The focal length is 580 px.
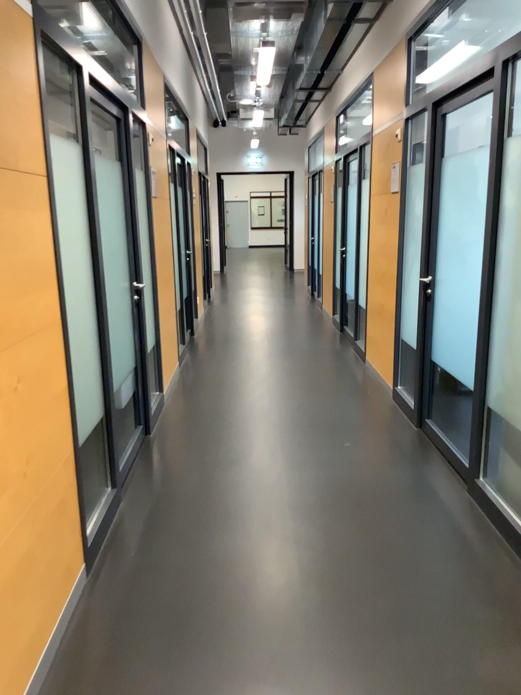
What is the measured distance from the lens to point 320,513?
2.82m

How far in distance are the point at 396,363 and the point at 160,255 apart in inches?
77.6

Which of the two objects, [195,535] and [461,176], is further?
[461,176]

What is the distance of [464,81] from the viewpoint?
2.91 metres

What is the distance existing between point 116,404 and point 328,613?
1.49 m

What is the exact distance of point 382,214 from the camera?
15.0 feet

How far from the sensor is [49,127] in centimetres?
203

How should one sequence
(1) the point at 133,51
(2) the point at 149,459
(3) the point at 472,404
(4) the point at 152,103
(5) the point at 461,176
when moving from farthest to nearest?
(4) the point at 152,103
(1) the point at 133,51
(2) the point at 149,459
(5) the point at 461,176
(3) the point at 472,404

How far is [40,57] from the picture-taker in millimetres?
1926

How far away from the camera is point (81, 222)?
2.43 metres

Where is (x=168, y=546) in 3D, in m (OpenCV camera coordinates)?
(-0.42, 0.89, 2.56)

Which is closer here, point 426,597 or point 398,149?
point 426,597

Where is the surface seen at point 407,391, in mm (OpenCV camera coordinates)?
(1043, 326, 4125)

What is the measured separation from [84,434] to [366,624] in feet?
4.40

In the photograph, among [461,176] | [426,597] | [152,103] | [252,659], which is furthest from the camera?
[152,103]

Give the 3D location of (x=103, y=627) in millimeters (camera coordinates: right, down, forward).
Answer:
(-568, 1009, 2061)

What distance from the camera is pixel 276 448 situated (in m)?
3.61

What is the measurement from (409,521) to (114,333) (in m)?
1.77

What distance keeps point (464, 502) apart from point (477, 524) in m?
0.21

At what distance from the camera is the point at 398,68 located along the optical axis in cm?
402

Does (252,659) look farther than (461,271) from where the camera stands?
No

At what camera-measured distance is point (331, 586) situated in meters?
2.27

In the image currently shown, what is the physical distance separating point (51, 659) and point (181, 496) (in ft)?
3.80
